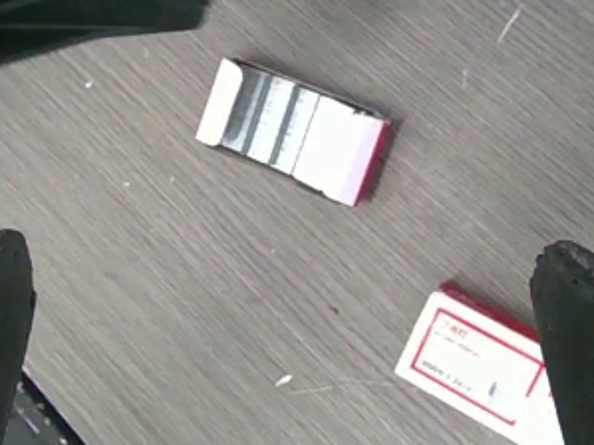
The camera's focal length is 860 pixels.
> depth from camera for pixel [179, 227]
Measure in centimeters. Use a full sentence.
The range from the camera to pixel [179, 227] is 37.9 cm.
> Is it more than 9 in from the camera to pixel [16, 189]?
yes
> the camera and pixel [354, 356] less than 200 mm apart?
no
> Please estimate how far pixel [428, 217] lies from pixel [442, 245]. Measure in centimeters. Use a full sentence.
The distance separating pixel [428, 217] and pixel [442, 245] is roughly 1.2 cm.
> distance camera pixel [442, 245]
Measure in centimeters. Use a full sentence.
The z-distance from the camera to pixel [442, 245] is 33.6 cm.
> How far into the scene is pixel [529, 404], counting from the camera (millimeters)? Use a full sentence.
From the lens, pixel [529, 404] is about 312 mm away.
